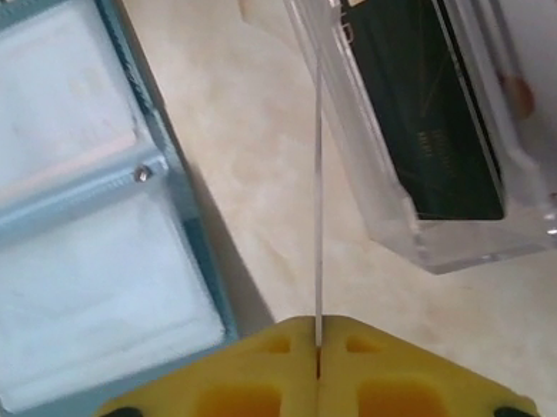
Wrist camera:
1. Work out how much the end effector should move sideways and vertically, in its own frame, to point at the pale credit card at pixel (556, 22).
Right: 0.061 metres, up: 0.036 metres
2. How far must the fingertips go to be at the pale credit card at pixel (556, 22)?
About 0.101 metres
